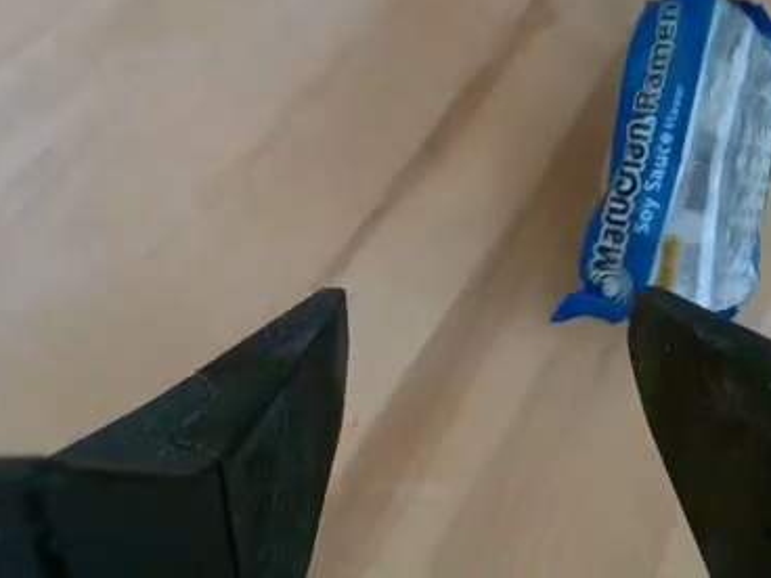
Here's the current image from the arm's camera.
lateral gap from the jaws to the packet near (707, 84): 0.087m right
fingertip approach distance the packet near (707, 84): 0.144m
